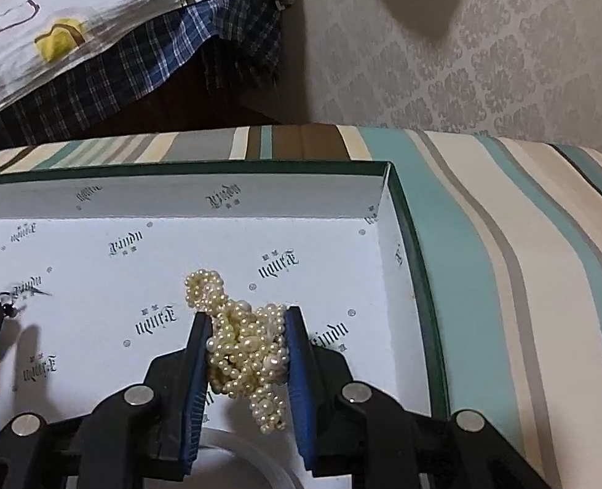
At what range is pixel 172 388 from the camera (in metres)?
0.075

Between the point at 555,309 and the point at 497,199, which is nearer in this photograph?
the point at 555,309

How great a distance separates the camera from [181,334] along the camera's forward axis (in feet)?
0.476

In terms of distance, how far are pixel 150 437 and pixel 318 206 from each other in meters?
0.134

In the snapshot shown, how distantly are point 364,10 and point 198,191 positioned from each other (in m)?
0.609

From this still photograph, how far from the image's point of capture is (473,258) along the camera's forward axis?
176 mm

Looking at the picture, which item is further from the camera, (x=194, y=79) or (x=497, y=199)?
(x=194, y=79)

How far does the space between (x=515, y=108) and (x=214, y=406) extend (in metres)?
0.627

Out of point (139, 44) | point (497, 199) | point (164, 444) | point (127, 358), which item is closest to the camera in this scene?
point (164, 444)

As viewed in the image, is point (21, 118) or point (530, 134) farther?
point (530, 134)

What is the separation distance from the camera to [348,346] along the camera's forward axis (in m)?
0.145

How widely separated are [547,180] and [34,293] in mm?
343

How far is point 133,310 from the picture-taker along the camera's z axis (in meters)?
0.150

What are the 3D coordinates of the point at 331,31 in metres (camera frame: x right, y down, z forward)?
(0.076, -0.427, 0.674)

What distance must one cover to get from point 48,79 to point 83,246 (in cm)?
44.6

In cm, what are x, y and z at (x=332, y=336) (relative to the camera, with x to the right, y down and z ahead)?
(1.3, 3.7, 14.8)

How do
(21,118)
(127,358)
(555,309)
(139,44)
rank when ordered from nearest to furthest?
(127,358) < (555,309) < (21,118) < (139,44)

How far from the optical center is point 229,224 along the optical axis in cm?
18.1

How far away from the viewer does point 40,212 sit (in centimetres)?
17.7

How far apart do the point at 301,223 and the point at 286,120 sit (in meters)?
0.835

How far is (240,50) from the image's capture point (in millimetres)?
743

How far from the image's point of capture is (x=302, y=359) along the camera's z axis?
0.086 m

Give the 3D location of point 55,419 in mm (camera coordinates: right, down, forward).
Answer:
(-96, 73, 116)
